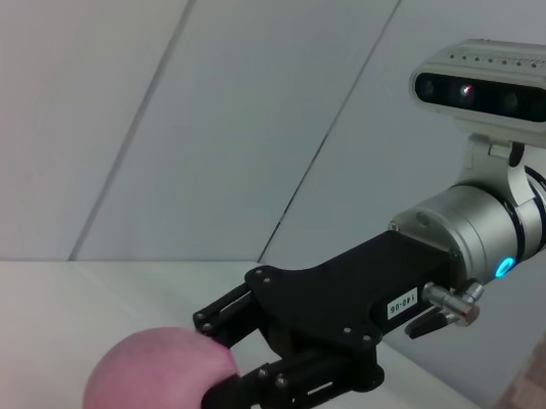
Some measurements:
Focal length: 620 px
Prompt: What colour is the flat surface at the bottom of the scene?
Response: White

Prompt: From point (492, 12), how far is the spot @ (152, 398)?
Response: A string stretched from point (492, 12) to the spot @ (152, 398) would measure 70 cm.

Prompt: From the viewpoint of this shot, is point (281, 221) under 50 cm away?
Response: No

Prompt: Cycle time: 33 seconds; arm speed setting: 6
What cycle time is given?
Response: 33 seconds

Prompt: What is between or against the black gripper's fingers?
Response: A rounded pink object is at the gripper's fingertips.

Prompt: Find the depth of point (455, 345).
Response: In this image, the depth of point (455, 345) is roughly 81 cm.

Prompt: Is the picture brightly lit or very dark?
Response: Brightly lit

